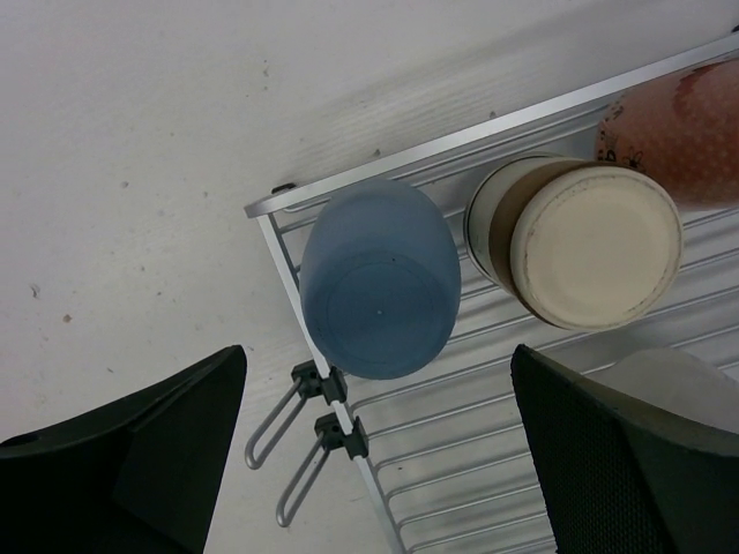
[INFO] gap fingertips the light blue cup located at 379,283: 19 mm.
